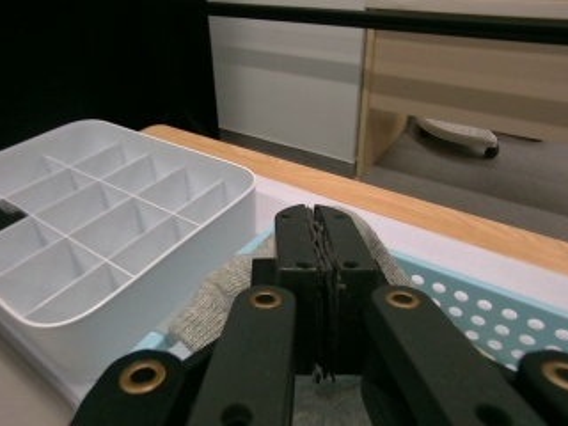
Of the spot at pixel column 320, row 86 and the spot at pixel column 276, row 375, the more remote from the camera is the spot at pixel column 320, row 86.
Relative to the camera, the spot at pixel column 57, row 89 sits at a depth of 125 centimetres.
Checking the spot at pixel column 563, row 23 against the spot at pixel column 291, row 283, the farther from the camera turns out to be the spot at pixel column 563, row 23.
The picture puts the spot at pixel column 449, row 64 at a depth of 130 centimetres.
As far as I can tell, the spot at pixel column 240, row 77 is 174 centimetres from the camera.
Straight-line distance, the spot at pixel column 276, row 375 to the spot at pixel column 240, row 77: 181 centimetres.
